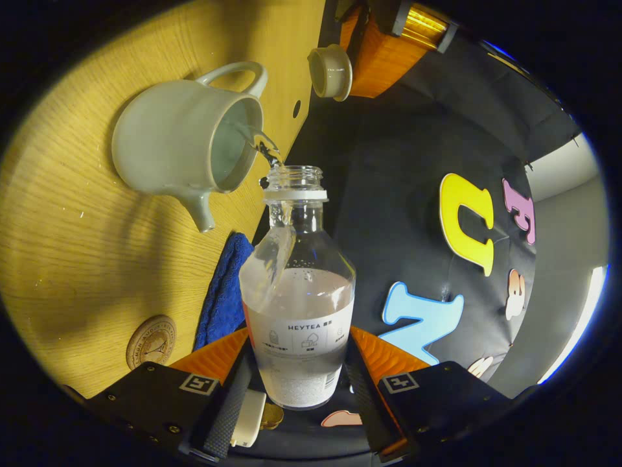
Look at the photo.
Where along the depth axis is the surface at <347, 301>, counting from the camera?
9.3 cm
Measure how far the surface at <188, 312> and the surface at <291, 353> are from each other.
27.3 cm
Could you estimate how far the surface at <291, 353> is from the camera?
8.3 cm
How much deeper does the surface at <181, 255> sit in the image than the surface at <282, 260>?
13.8 cm
Depth-wise, which is further back, the surface at <381, 308> or the surface at <420, 179>?
the surface at <420, 179>
What is the Euclidean distance between the surface at <347, 301> and the surface at <420, 179>?
55.4 cm
Is the surface at <188, 312> less than 60 cm from the camera?
yes
